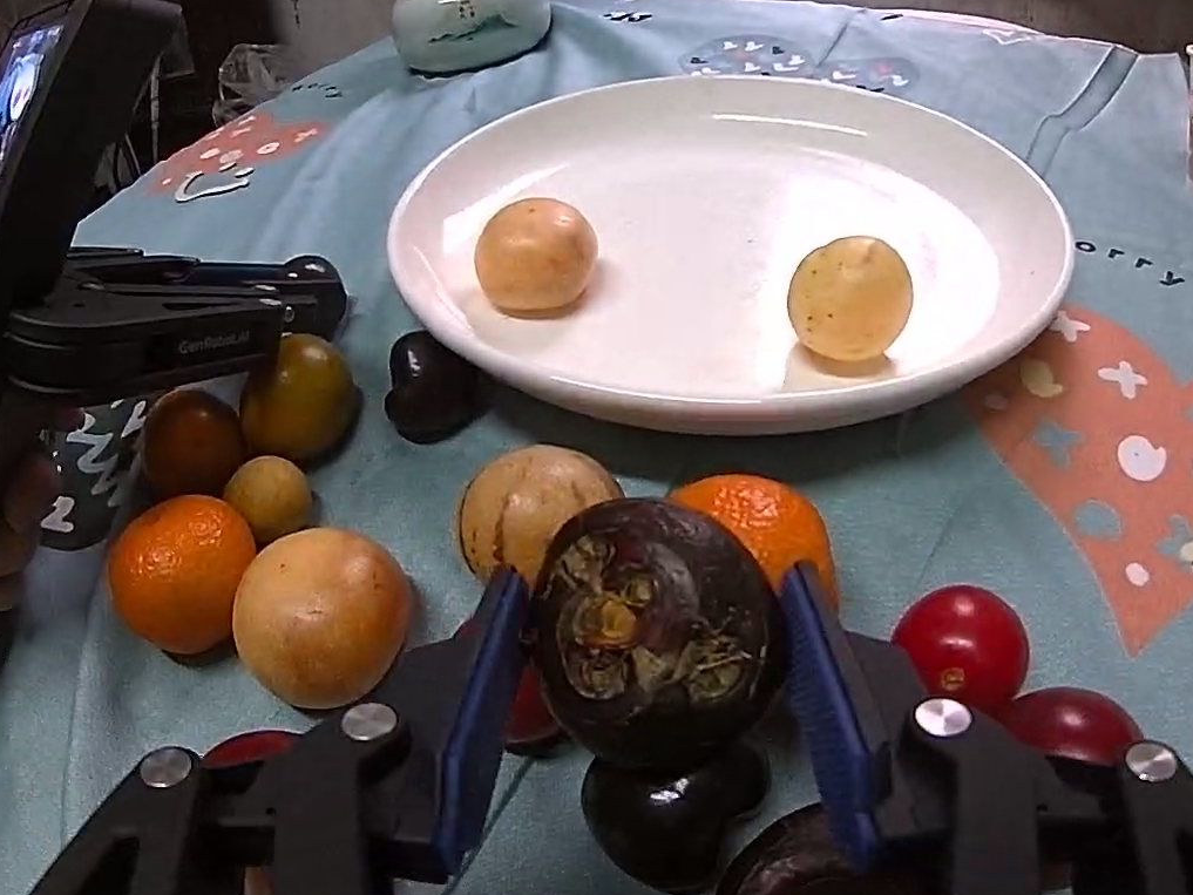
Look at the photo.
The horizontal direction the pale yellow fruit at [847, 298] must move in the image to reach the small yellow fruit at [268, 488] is left.
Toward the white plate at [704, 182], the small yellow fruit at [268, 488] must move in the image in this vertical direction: up.
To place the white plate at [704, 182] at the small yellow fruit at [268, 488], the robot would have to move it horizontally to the left in the image.
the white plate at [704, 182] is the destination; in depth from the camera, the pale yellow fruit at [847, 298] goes farther
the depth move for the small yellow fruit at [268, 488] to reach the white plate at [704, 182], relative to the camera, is farther
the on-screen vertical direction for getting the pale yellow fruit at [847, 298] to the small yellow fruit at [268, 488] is down
